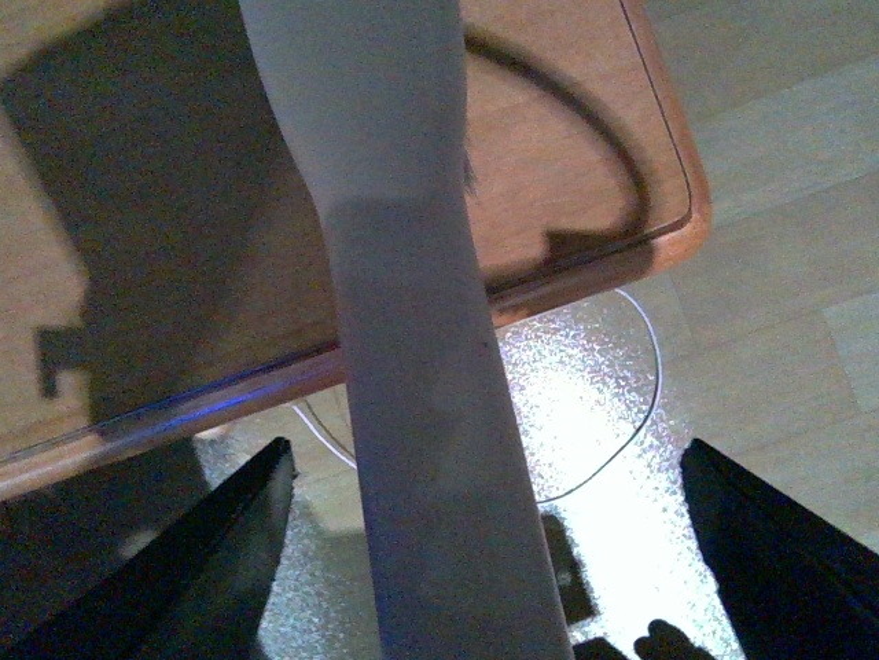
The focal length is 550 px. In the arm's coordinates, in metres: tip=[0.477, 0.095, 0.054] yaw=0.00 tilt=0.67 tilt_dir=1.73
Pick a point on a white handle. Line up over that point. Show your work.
White handle: pixel (411, 344)
Going straight down, the gripper lands at: (481, 459)
Error right in the picture ≈ -0.011 m
Error up in the picture ≈ 0.020 m
Picture right, in the arm's axes = (cos(yaw), sin(yaw)) = (cos(0.00), sin(0.00)) = (1.000, 0.000)
Picture up, in the arm's axes = (-sin(yaw), cos(yaw)) = (0.000, 1.000)
Move = error right · picture right + error up · picture up = -0.011 · (1.000, 0.000) + 0.020 · (0.000, 1.000) = (-0.011, 0.020) m
Goal = tip + move = (0.477, 0.095) + (-0.011, 0.020) = (0.466, 0.115) m
Length of the move = √((-0.011)² + 0.020²) = 0.023 m
Already lined up (within 0.02 m)? 0.023 ≥ 0.02, so no
